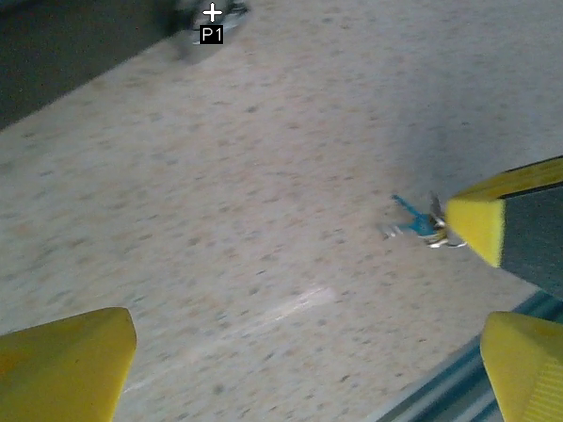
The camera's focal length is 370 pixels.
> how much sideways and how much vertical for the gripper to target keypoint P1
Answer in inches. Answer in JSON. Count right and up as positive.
{"right_in": -1.4, "up_in": 2.8}
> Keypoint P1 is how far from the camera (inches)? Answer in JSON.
{"estimate_in": 5.4}
